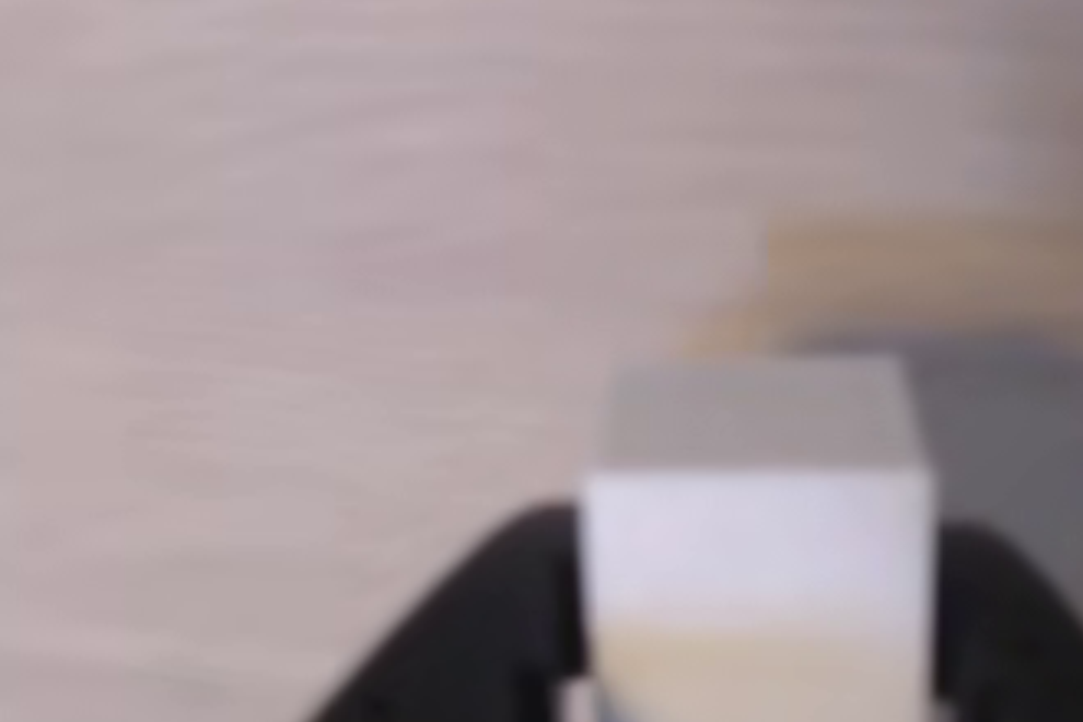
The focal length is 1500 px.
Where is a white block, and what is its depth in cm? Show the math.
Position in the image: (759, 507)
Edges: (585, 567), (930, 567)
Size in the image = 930 − 585 = 345 px
Actual size ≈ 2.6 cm
Depth = focal length × actual size ÷ size in the image = 1500 × 2.6 ÷ 345 = 11.3 cm
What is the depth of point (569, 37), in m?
0.156
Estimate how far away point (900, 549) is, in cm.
11.0
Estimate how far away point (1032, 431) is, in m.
0.156
